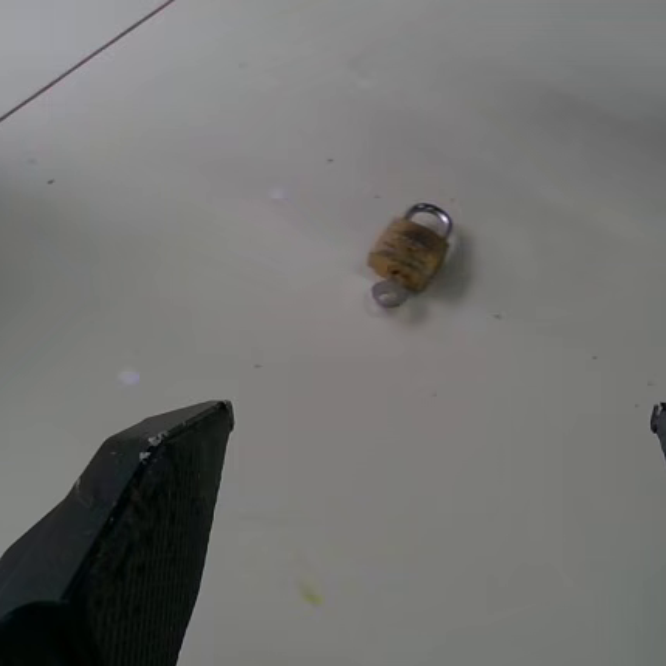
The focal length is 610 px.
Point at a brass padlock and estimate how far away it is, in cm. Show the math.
Location: (409, 254)
Endpoints: (381, 235), (434, 275)
Apparent span = sqrt((434 - 381)^2 + (275 - 235)^2) = 66 px
Real span: about 2.5 cm
Depth = focal length * real span / apparent span = 610 * 2.5 / 66 = 23.1 cm
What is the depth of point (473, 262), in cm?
23.7
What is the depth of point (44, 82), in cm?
25.1
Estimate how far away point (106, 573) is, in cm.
6.0
